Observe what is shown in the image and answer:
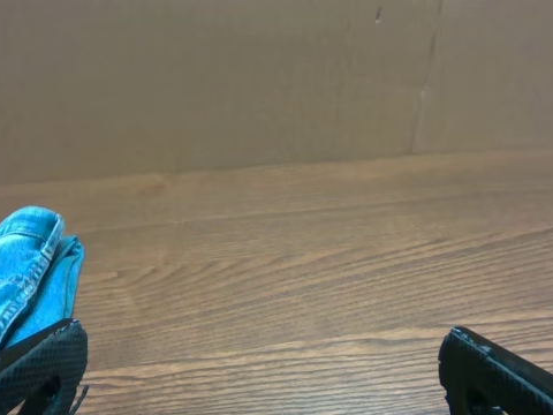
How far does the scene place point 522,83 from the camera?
0.644 metres

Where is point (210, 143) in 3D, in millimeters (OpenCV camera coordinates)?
(-105, -101, 592)

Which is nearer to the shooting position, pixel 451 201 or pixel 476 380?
pixel 476 380

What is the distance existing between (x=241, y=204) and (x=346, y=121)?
0.236 metres

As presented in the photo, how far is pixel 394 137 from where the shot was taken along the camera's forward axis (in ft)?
2.130

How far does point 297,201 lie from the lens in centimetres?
52.2

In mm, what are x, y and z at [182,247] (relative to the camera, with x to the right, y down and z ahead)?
(-108, 45, 425)

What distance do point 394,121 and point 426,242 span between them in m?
0.272

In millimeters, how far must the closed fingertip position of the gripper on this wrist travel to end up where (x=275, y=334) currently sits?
232

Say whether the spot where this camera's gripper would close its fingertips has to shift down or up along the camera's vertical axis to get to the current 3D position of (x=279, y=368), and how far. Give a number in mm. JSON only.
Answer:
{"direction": "down", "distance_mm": 89}

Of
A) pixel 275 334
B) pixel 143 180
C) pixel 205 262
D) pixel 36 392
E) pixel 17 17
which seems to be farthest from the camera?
pixel 143 180

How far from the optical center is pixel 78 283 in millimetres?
369

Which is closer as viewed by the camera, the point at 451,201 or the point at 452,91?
the point at 451,201

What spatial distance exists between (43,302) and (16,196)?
11.55 inches

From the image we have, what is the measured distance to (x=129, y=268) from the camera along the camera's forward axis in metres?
0.391

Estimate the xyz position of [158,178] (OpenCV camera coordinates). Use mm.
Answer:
(-186, -46, 585)

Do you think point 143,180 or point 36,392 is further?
point 143,180

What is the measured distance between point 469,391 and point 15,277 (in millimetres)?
340

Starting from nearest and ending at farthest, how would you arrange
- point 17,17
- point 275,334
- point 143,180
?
point 275,334, point 17,17, point 143,180

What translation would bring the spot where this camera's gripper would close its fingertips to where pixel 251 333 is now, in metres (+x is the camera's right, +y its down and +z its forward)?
(-0.018, 0.073, 0.221)

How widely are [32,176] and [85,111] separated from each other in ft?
0.462

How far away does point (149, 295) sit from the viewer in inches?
13.94

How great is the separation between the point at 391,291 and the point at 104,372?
0.854 ft

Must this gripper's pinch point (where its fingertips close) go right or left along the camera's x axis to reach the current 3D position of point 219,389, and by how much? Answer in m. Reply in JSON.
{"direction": "left", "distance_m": 0.038}

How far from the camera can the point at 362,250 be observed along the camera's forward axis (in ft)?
1.382

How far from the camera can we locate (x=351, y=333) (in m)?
0.317

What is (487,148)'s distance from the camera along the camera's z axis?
697mm
